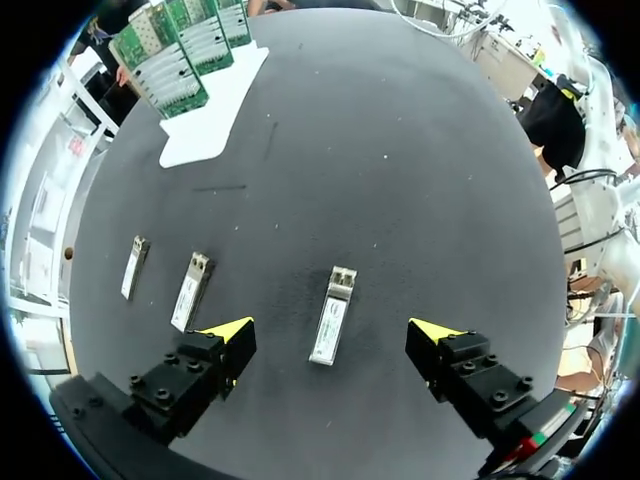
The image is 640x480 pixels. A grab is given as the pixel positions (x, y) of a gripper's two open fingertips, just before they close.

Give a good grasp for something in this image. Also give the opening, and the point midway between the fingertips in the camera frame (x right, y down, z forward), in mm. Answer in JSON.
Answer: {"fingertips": [[303, 308], [362, 323]], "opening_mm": 36, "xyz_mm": [2, 43, 120]}

